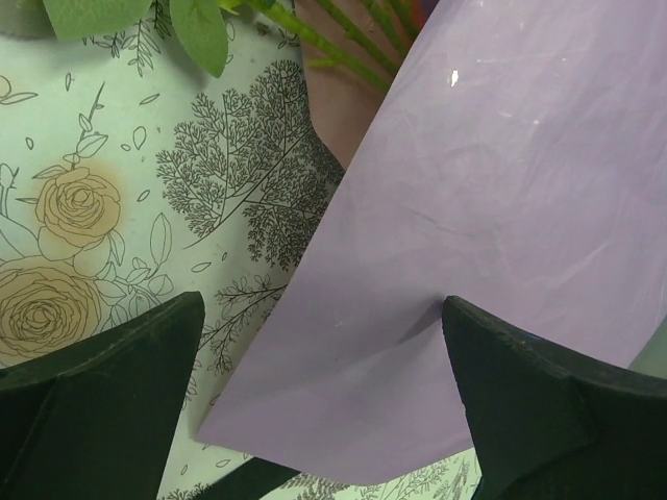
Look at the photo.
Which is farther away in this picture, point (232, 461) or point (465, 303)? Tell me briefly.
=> For point (232, 461) versus point (465, 303), the deeper object is point (232, 461).
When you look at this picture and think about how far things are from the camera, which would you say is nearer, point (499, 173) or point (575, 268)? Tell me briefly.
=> Out of point (499, 173) and point (575, 268), closest to the camera is point (499, 173).
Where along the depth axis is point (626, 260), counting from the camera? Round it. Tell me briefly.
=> The distance between the lens and point (626, 260) is 0.18 meters.
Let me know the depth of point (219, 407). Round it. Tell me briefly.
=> Measured from the camera, point (219, 407) is 0.17 meters away.
